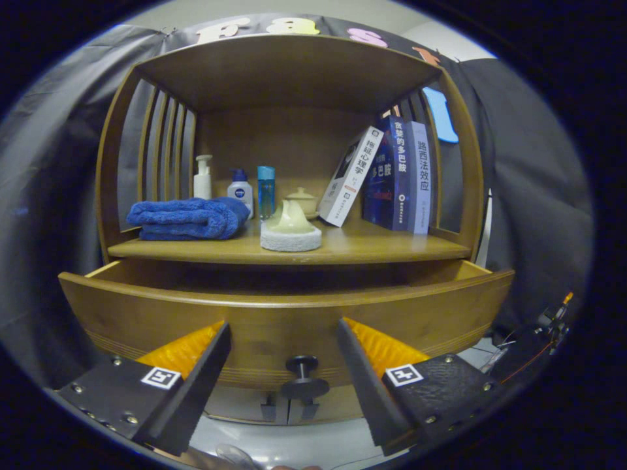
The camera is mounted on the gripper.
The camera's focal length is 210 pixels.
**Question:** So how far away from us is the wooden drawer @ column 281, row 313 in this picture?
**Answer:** I'd say 138 mm.

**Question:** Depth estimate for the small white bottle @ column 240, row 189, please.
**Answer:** About 464 mm.

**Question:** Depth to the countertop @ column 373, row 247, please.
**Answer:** 268 mm from the camera.

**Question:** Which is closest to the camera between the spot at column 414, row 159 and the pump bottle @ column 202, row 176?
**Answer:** The spot at column 414, row 159.

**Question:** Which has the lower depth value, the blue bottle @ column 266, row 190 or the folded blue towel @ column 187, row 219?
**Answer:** That's the folded blue towel.

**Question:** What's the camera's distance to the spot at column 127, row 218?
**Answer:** Maybe 231 mm.

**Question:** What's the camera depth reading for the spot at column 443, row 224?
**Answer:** It's about 344 mm away.

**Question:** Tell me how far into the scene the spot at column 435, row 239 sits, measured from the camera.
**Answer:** Depth: 322 mm.

